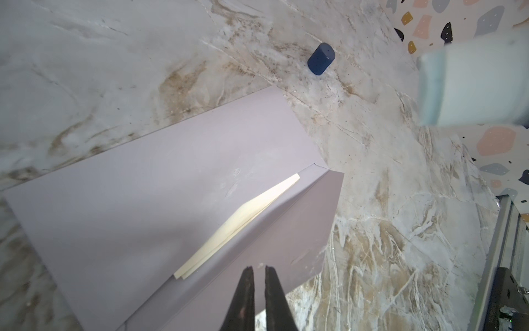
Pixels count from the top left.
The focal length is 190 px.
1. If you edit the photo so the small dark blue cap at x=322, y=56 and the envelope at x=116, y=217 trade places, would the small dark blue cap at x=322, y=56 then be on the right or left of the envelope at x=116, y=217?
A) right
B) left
B)
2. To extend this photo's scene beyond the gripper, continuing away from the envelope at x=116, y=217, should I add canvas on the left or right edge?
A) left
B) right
B)
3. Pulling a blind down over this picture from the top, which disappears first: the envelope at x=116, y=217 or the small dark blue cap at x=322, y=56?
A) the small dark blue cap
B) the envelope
A)
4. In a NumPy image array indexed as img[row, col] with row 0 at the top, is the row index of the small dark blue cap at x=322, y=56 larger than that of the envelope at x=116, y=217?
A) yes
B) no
B)
